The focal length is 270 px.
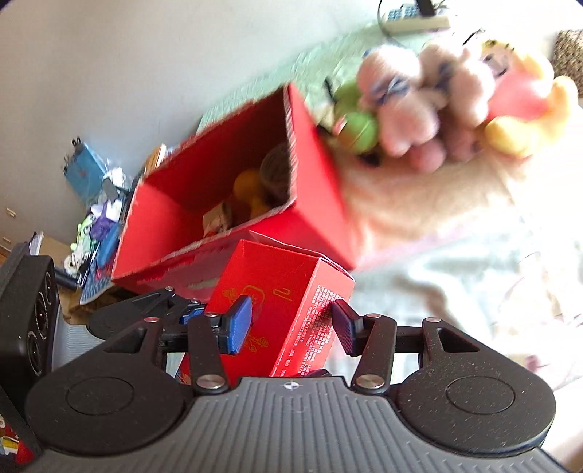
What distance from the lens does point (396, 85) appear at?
21.3 cm

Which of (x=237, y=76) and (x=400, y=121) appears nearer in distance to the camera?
(x=400, y=121)

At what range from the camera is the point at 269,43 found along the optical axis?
50.7 cm

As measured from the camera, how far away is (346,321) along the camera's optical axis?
0.350 feet

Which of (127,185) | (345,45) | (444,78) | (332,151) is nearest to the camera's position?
(444,78)

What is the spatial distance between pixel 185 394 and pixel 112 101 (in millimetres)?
805

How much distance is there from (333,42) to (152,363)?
0.679 metres

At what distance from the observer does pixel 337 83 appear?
1.393 feet

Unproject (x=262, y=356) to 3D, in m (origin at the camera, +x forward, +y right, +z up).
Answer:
(0.121, -0.015, -0.053)

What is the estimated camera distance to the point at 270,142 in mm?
322

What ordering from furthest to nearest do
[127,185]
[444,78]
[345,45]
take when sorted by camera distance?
[127,185] > [345,45] > [444,78]

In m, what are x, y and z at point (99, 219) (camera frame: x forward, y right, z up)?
(0.722, -0.622, 0.077)

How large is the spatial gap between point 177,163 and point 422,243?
315mm

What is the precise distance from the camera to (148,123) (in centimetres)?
63.5

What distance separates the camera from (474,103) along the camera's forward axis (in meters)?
0.179

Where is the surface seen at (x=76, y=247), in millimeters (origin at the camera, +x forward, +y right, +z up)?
(776, -790, -13)

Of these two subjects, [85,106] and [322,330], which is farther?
[85,106]

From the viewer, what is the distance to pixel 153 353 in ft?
0.217

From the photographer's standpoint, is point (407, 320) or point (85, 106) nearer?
point (407, 320)

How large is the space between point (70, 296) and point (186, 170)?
0.915m

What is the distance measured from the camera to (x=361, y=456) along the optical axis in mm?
37

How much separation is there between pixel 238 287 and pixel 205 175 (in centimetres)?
26.9

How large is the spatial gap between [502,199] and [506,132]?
0.070m
